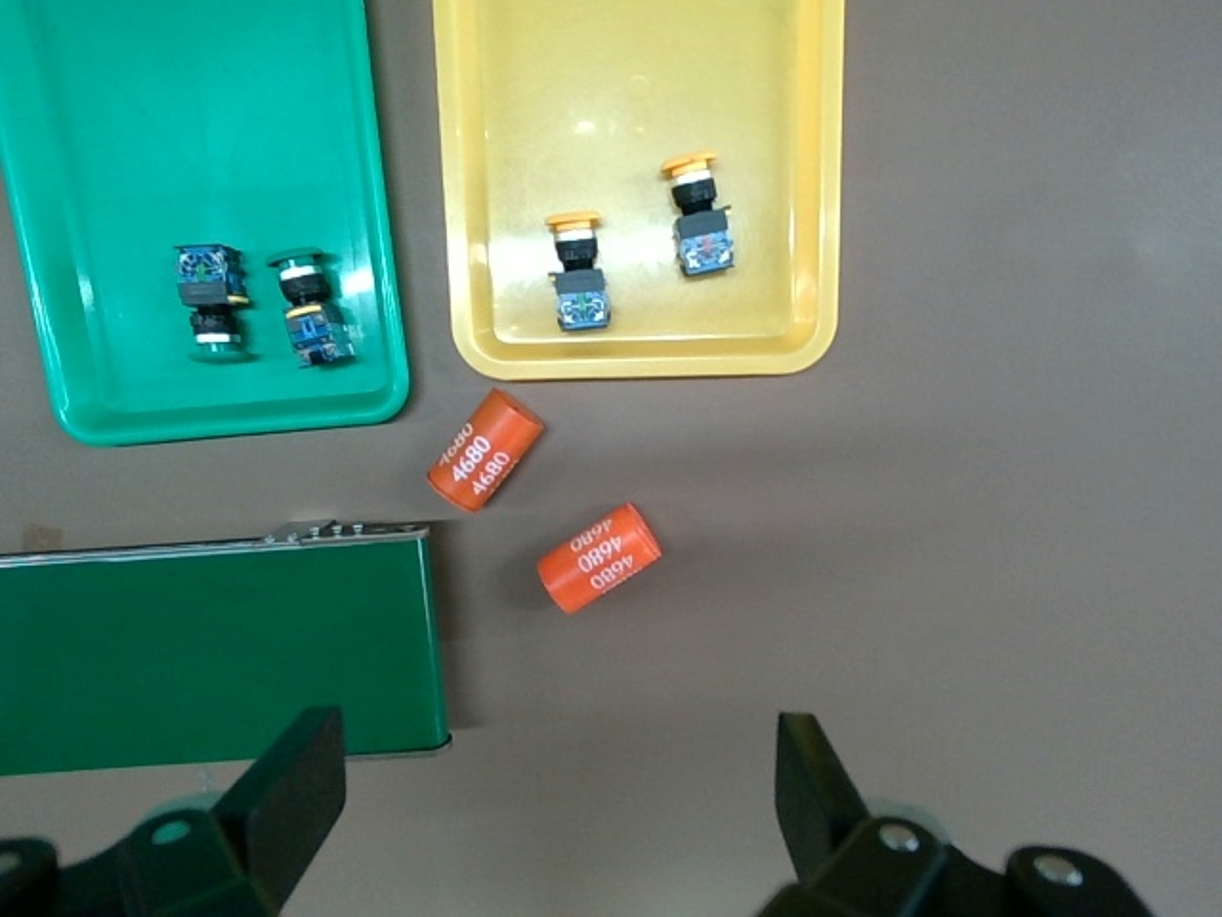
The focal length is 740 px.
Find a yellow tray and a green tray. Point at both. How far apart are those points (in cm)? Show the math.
Yellow tray: at (569, 96), depth ~ 50.4 cm
Green tray: at (163, 125), depth ~ 50.6 cm
Gap in the image plane ~ 28.2 cm
Depth gap = 50.6 - 50.4 = 0.2 cm
Distance = sqrt(gap in the image plane**2 + depth gap**2) = sqrt(28.2**2 + 0.2**2) = 28.2 cm
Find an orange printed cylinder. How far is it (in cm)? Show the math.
Position in the image: (499, 434)
Edge pixels: (447, 500), (521, 405)
Apparent size = sqrt((521 - 447)**2 + (500 - 405)**2) = 120 px
Actual size ~ 8.5 cm
Depth = focal length * actual size / apparent size = 740 * 8.5 / 120 = 52.4 cm
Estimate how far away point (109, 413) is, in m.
0.533
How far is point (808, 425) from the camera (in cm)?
54.2
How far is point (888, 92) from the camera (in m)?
0.506
